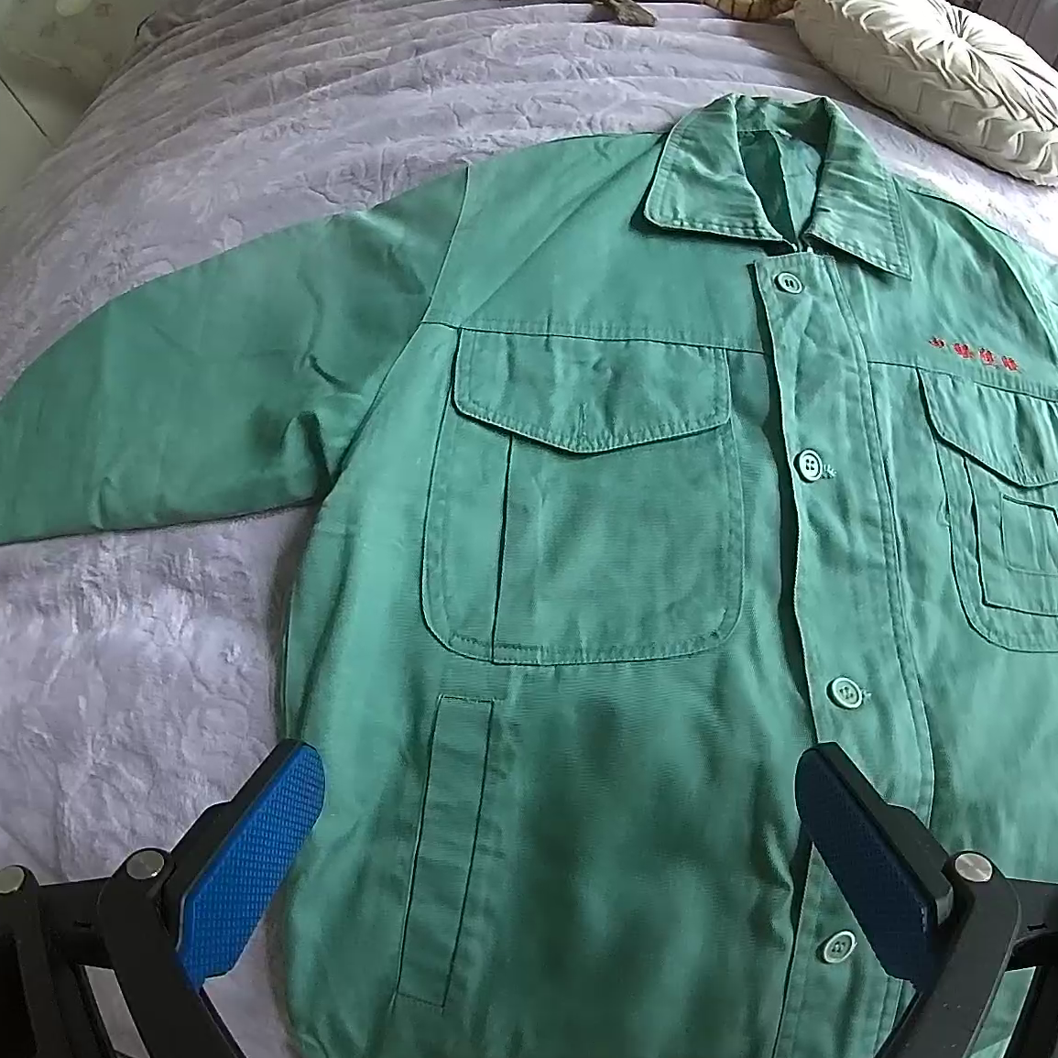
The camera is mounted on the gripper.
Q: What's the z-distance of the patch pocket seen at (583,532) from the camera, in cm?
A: 24.3
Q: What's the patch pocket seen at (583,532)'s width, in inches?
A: 5.5
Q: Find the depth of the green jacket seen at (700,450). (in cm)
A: 25.1
